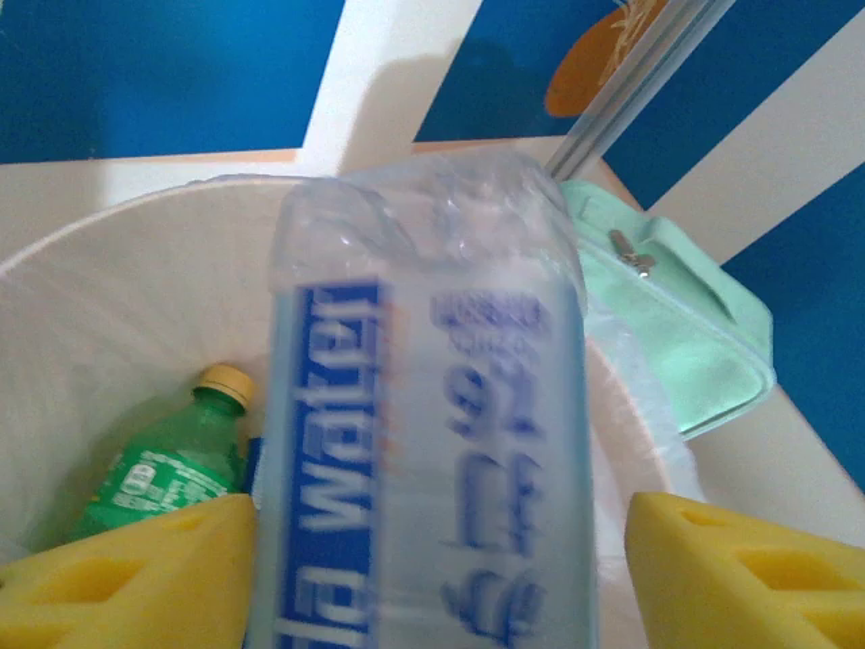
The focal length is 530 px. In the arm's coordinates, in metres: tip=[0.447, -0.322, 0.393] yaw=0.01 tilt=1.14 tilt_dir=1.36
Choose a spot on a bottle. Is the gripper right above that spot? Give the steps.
Bottle: pixel (181, 463)
Going straight down, the gripper lands at: (442, 521)
Offset right in the image ≈ -0.051 m
Offset up in the image ≈ 0.074 m
Image right, in the arm's axes = (cos(yaw), sin(yaw)) = (cos(0.01), sin(0.01)) = (1.000, 0.010)
Image up, in the arm's axes = (-sin(yaw), cos(yaw)) = (-0.010, 1.000)
Move = offset right * image right + offset up * image up = -0.051 * (1.000, 0.010) + 0.074 * (-0.010, 1.000) = (-0.052, 0.073) m
Target = tip + move = (0.447, -0.322) + (-0.052, 0.073) = (0.395, -0.249) m
Distance to move = sqrt((-0.052)^2 + 0.073^2) = 0.090 m
Lined up (within 0.02 m)? 0.090 >= 0.02, so no
